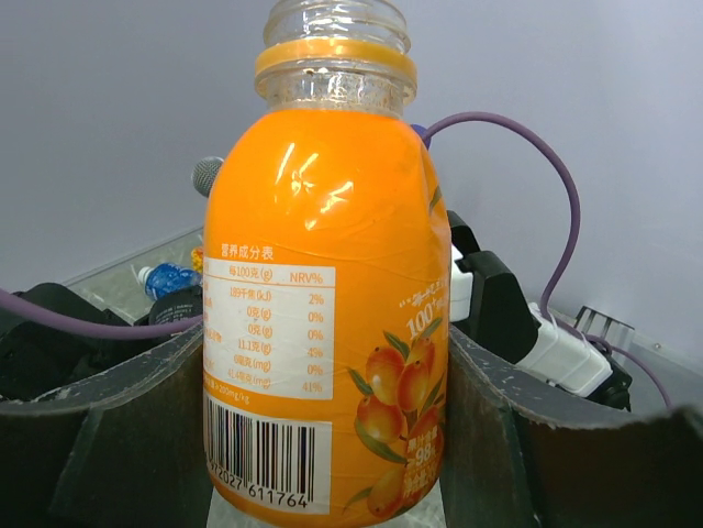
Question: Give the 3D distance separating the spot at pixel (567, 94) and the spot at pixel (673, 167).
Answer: In the real scene, the spot at pixel (567, 94) and the spot at pixel (673, 167) are separated by 19.8 centimetres, point to point.

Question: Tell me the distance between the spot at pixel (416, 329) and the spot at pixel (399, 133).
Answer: From the spot at pixel (416, 329) to the spot at pixel (399, 133) it is 4.3 centimetres.

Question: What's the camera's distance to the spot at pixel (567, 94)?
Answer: The camera is separated from the spot at pixel (567, 94) by 69.8 centimetres.

